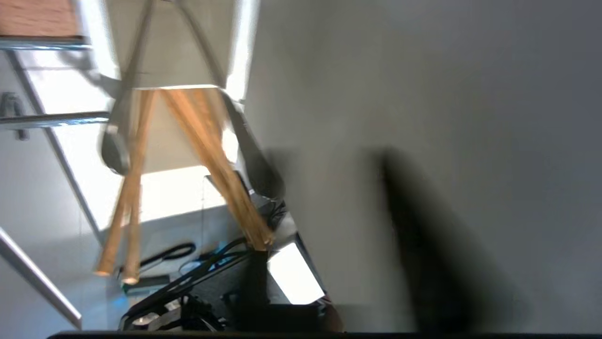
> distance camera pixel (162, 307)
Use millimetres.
422 mm
